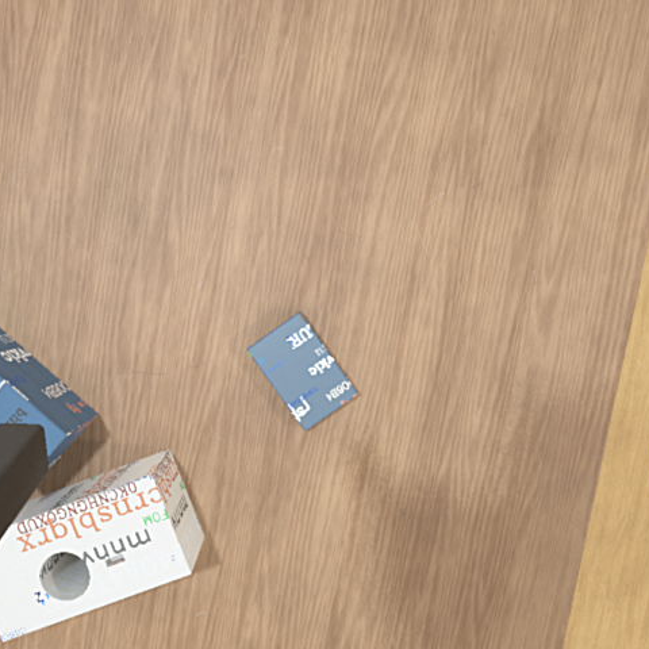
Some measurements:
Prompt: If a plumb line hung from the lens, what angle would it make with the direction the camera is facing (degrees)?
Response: 5 degrees

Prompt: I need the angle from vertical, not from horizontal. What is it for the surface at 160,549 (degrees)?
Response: 90 degrees

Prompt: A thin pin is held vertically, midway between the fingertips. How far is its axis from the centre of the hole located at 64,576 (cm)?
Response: 18.5 cm

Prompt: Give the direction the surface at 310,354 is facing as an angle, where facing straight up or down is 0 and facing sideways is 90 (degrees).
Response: 0 degrees

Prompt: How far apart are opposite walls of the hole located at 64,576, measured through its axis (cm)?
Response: 2.7 cm

